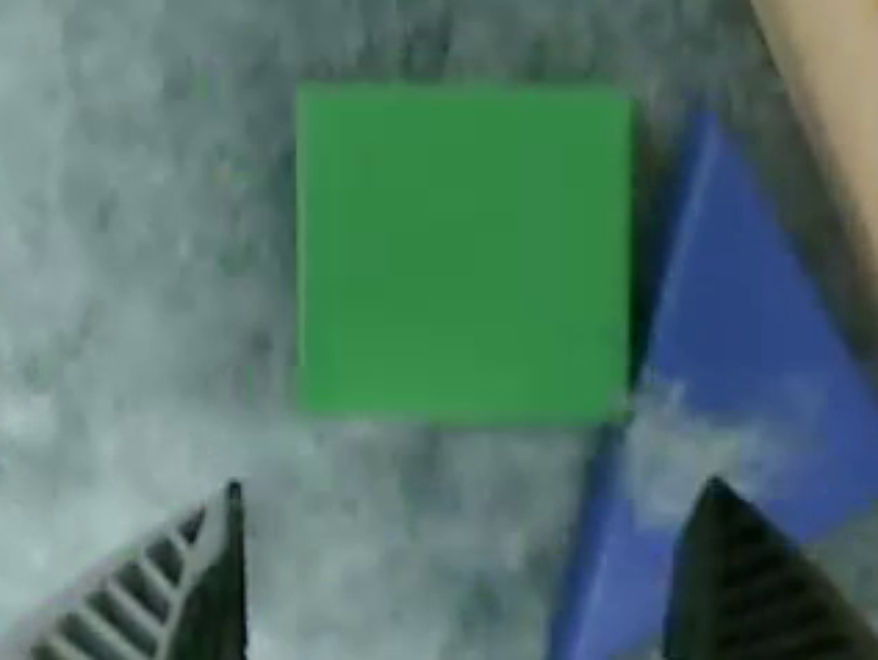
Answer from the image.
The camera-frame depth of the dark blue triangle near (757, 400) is 5.4 inches.
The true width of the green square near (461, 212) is 1.4 inches.
